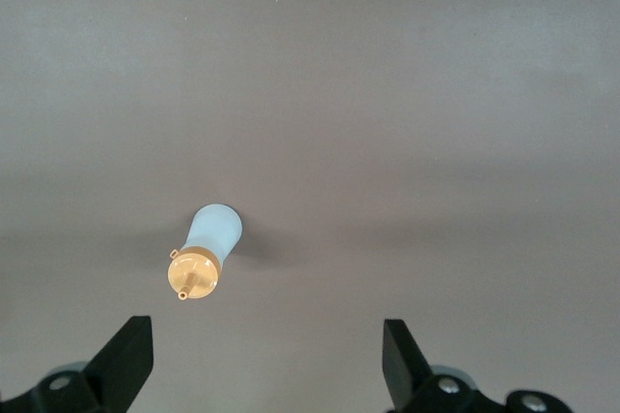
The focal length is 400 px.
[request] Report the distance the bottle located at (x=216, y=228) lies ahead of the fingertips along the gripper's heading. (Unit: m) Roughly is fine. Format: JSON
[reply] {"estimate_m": 0.33}
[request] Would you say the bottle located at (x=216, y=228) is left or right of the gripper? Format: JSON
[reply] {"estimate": "left"}
